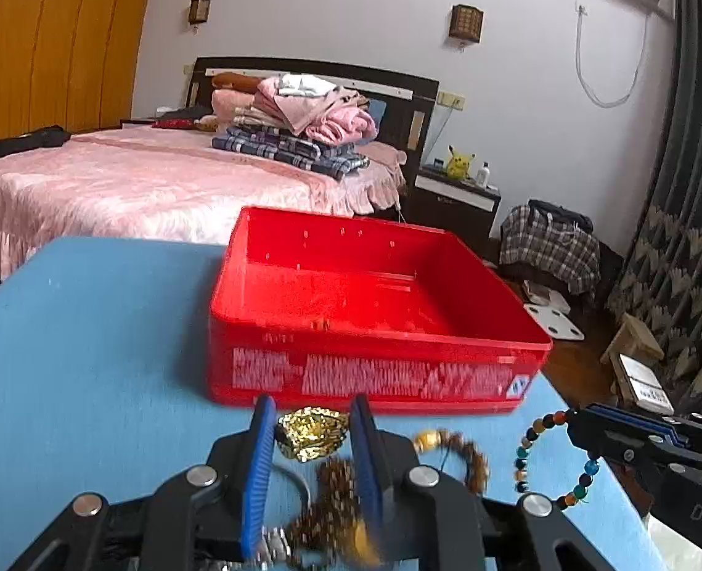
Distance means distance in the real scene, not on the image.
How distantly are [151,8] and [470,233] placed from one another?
3499 millimetres

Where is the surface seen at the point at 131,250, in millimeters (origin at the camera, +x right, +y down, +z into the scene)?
(-265, -47, 406)

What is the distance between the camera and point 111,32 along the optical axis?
7.734 ft

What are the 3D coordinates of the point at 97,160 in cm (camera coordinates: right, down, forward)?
(-83.1, -44.1, 101.7)

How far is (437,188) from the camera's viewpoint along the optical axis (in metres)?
2.007

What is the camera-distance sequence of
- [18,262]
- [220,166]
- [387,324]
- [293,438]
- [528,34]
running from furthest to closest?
[528,34], [220,166], [18,262], [387,324], [293,438]

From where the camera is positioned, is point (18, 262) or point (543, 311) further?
point (543, 311)

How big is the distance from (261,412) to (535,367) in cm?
22.9

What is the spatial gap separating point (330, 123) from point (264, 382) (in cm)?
127.7

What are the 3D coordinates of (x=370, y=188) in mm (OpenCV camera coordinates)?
(95, -457, 1762)

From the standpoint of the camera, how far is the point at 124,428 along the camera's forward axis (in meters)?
0.188

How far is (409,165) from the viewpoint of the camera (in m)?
2.344

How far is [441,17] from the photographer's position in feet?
6.478

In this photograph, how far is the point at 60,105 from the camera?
222.9cm

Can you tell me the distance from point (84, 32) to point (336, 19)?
2.168m

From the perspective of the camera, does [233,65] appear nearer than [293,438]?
No

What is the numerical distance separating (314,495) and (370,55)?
2645mm

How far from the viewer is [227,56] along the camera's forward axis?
2.529 meters

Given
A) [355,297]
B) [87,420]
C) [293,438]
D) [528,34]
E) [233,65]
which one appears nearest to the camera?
[293,438]

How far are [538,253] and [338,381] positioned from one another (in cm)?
212.1

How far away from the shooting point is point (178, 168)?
101.7 cm

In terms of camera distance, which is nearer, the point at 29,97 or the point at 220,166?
the point at 220,166

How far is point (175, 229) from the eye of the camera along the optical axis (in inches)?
26.33
